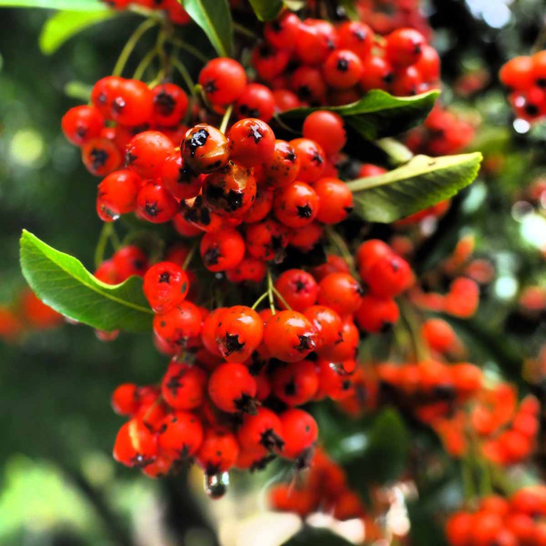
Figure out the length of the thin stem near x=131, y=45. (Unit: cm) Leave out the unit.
1.2
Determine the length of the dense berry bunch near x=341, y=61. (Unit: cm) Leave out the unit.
3.1
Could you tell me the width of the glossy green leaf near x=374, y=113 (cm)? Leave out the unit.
0.8
